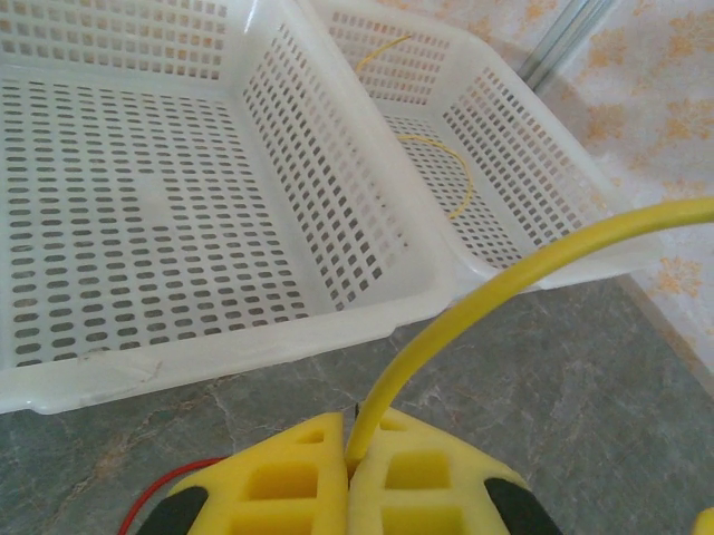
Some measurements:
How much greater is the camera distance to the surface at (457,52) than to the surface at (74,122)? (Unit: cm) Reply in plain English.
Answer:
Something like 20.0 cm.
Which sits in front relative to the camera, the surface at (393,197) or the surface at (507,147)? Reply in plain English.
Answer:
It looks like the surface at (393,197) is nearer.
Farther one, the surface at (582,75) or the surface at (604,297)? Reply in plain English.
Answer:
Looks like the surface at (582,75).
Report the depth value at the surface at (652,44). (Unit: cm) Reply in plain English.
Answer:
Maybe 53.3 cm.
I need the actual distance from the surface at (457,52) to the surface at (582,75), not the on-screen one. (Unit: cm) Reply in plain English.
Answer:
Looks like 20.6 cm.
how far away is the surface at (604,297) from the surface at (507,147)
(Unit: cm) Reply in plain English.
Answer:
Approximately 20.6 cm.
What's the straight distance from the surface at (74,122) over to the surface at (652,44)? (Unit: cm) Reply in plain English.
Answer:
Looks like 63.5 cm.
